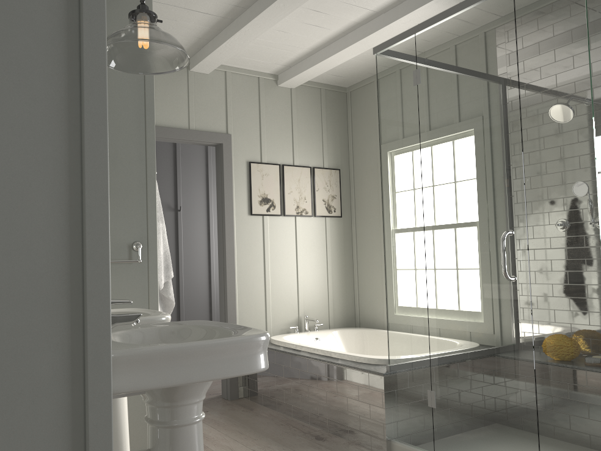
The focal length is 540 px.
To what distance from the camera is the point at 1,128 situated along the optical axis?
107 cm

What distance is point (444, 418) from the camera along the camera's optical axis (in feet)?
9.13

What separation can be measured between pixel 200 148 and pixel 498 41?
12.5ft

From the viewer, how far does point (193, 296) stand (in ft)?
18.5

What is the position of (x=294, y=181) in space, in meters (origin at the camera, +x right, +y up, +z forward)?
(-0.06, 0.40, 4.86)

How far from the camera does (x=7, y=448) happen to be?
1.03m

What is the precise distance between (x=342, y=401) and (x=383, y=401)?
370 millimetres

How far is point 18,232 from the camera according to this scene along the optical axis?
1.07 metres

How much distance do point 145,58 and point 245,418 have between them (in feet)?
9.82

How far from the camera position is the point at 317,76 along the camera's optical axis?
4950 millimetres

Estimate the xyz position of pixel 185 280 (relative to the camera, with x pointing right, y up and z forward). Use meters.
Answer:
(-1.20, -0.57, 5.60)

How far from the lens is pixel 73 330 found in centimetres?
112

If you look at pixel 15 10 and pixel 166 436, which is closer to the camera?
pixel 15 10

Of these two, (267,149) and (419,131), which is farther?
(267,149)

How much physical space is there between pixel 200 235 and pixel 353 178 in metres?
1.75

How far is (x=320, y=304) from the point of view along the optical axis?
495 centimetres

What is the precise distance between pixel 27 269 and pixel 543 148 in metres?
2.10

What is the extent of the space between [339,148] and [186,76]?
1.63m

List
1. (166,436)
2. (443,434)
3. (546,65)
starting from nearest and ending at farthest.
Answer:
(166,436) < (546,65) < (443,434)

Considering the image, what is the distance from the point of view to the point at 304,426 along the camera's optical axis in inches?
142

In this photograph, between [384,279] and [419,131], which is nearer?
[419,131]

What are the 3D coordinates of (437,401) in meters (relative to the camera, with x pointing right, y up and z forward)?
(0.70, -0.91, 2.83)

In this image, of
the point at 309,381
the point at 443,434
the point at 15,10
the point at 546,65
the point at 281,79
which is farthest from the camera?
the point at 281,79
